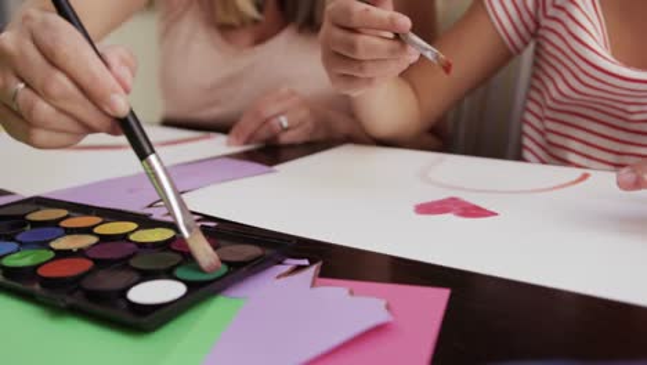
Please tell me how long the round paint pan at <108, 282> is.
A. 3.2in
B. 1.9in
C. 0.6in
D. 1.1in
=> D.
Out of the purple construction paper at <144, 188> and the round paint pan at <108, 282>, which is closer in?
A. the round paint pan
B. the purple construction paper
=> A.
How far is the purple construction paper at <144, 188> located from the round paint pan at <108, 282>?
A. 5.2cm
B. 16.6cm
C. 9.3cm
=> B.
